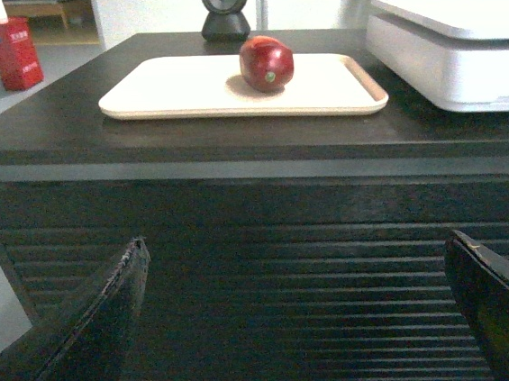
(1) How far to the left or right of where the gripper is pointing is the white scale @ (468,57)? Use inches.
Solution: 6.6 in right, roughly.
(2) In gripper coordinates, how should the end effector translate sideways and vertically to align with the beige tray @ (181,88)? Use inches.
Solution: Move 4.3 in left and 2.8 in down.
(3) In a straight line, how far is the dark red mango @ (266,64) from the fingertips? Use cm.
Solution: 33.0 cm in a straight line.
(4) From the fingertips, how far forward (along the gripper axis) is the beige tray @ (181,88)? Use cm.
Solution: Approx. 37.3 cm.
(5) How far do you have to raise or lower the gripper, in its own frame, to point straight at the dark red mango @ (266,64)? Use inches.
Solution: It's 1.2 in down in the gripper's frame.
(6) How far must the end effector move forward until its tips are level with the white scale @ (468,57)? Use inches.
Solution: I'd say 9.3 in.
